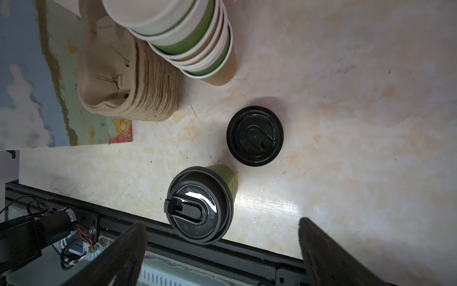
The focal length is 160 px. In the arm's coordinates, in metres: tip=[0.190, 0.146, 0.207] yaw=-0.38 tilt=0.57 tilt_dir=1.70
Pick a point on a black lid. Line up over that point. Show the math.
Black lid: pixel (254, 130)
Going straight down, the gripper lands at: (258, 171)
Gap right in the image ≈ -0.003 m
Gap up in the image ≈ 0.068 m
Image right, in the arm's axes = (cos(yaw), sin(yaw)) = (cos(-0.38), sin(-0.38)) = (0.929, -0.371)
Image up, in the arm's axes = (-sin(yaw), cos(yaw)) = (0.371, 0.929)
Move = gap right × image right + gap up × image up = -0.003 × (0.929, -0.371) + 0.068 × (0.371, 0.929) = (0.022, 0.064) m
New position = tip + move = (0.190, 0.146) + (0.022, 0.064) = (0.212, 0.210) m
Length of the move = √(0.022² + 0.064²) = 0.068 m
Lined up before the move (within 0.02 m)? 0.068 ≥ 0.02, so no
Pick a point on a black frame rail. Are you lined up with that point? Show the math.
Black frame rail: pixel (253, 265)
Going straight down, the gripper lands at: (258, 171)
Gap right in the image ≈ -0.010 m
Gap up in the image ≈ -0.161 m
Image right, in the arm's axes = (cos(yaw), sin(yaw)) = (cos(-0.38), sin(-0.38)) = (0.929, -0.371)
Image up, in the arm's axes = (-sin(yaw), cos(yaw)) = (0.371, 0.929)
Move = gap right × image right + gap up × image up = -0.010 × (0.929, -0.371) + (-0.161) × (0.371, 0.929) = (-0.069, -0.146) m
New position = tip + move = (0.190, 0.146) + (-0.069, -0.146) = (0.121, 0.000) m
Length of the move = √((-0.069)² + (-0.146)²) = 0.161 m
Lined up (within 0.02 m)? 0.161 ≥ 0.02, so no
